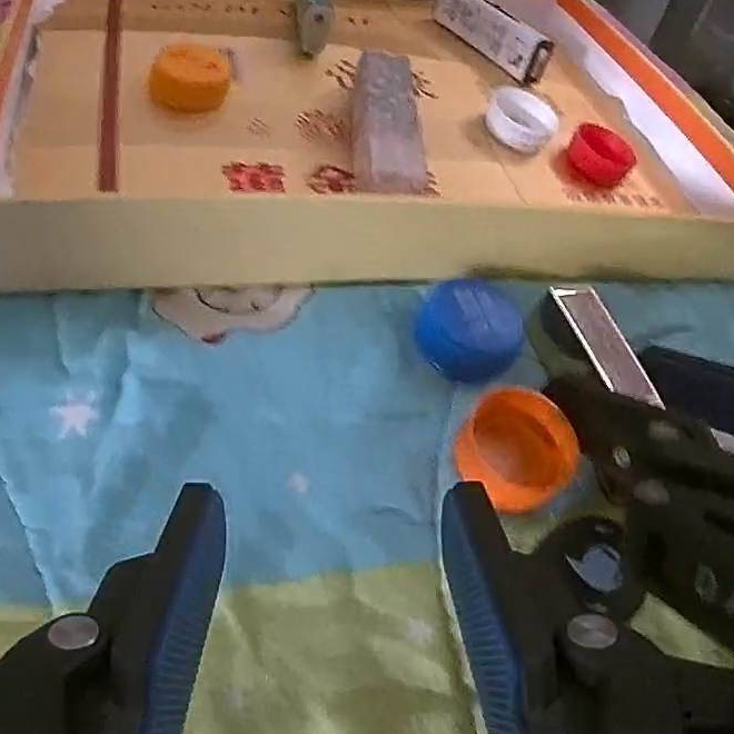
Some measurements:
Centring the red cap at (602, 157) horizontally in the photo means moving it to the left.
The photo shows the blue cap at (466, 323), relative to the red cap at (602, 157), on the left.
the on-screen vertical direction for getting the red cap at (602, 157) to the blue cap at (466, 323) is down
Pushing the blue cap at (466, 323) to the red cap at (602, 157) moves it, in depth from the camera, farther
